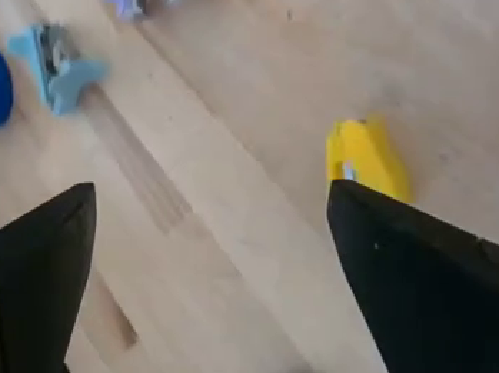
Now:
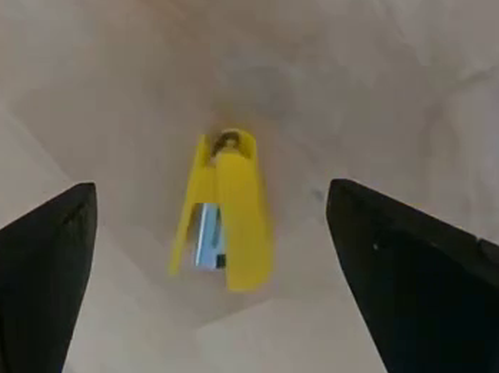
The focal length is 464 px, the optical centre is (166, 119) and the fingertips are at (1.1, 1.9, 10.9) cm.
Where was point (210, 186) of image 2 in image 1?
[340, 148]
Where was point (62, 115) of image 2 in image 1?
[258, 124]
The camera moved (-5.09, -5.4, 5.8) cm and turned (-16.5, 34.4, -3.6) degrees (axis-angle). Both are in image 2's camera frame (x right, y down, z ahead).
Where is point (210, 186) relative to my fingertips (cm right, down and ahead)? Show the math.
In image 1: (340, 148)
Lens distortion: small
Corrected for the turn = (340, 148) rotated by (16.5, -34.4, 3.6) degrees = (53, 12)
Parallax in y = 12 - 186 = -174 px
Pixels from centre = 12 - 119 = -107 px
Depth = (focal length · move down - pixels from centre · move ahead) / parallax = (464 · (-5.4) - (-107) · 5.8) / (-174) = (-2505.6 - (-620.6)) / (-174) = -1885 / (-174) = 10.8 cm
Right of the camera = (x - centre x) · depth / focal length = (210 - 166) · 10.8 / 464 = 1.0 cm
Down from the camera = (y - centre y) · depth / focal length = (186 - 119) · 10.8 / 464 = 1.6 cm
From the fingertips = (right, down, depth) - fingertips = (1.0, 1.6, 10.8) - (1.1, 1.9, 10.9) = (-0.1, -0.3, -0.1) cm
Between the fingers? yes
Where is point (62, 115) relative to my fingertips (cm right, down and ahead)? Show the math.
In image 1: (258, 124)
Lens distortion: small
Corrected for the turn = (258, 124) rotated by (16.5, -34.4, 3.6) degrees = (-33, -25)
Parallax in y = -25 - 115 = -140 px
Pixels from centre = -25 - 119 = -144 px
Depth = (focal length · move down - pixels from centre · move ahead) / parallax = (464 · (-5.4) - (-144) · 5.8) / (-140) = (-2505.6 - (-835.2)) / (-140) = -1670.4 / (-140) = 11.9 cm
Right of the camera = (x - centre x) · depth / focal length = (62 - 166) · 11.9 / 464 = -2.7 cm
Down from the camera = (y - centre y) · depth / focal length = (115 - 119) · 11.9 / 464 = -0.1 cm
From the fingertips = (right, down, depth) - fingertips = (-2.7, -0.1, 11.9) - (1.1, 1.9, 10.9) = (-3.8, -2.0, 1.0) cm
Between the fingers? no
